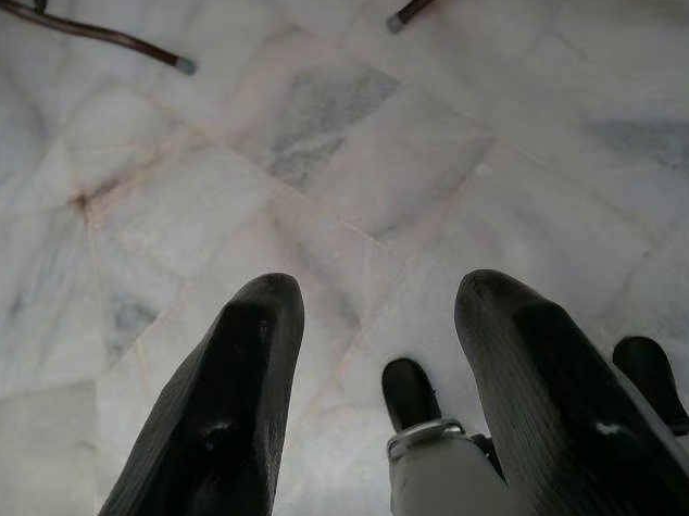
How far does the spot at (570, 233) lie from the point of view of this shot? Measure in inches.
Looks like 26.0 inches.
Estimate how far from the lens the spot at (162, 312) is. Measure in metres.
0.741 metres from the camera.
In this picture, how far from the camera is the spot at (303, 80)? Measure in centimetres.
78.2 centimetres from the camera.
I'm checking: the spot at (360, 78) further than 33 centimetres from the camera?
yes
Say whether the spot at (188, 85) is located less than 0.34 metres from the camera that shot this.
no
